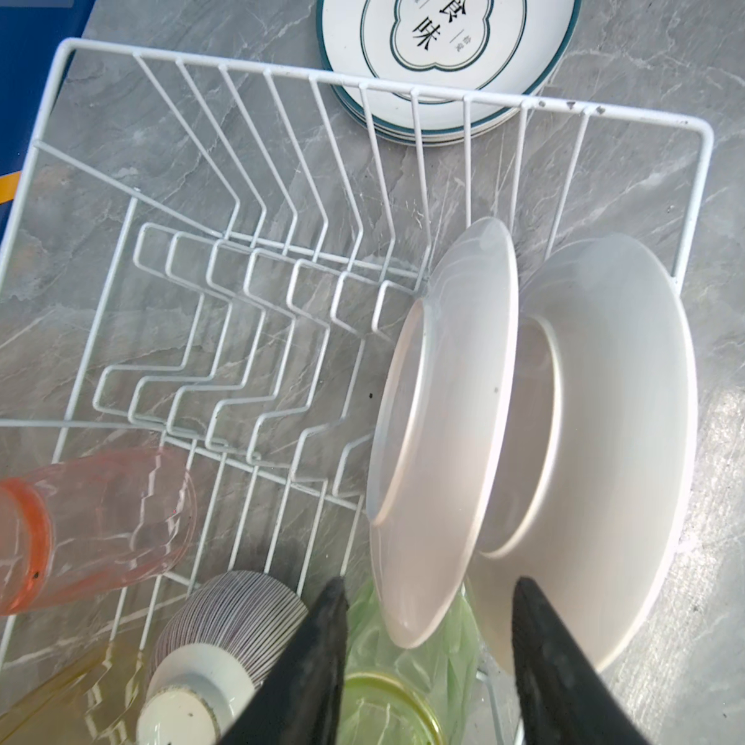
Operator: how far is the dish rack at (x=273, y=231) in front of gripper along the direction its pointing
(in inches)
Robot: 10.7
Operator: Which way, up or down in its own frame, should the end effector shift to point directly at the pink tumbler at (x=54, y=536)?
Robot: down
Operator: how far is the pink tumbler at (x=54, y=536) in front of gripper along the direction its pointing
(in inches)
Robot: 3.6
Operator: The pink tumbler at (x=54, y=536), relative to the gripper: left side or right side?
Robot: left
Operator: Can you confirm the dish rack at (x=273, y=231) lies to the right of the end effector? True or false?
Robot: False
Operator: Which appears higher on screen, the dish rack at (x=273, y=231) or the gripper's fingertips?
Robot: The dish rack at (x=273, y=231)
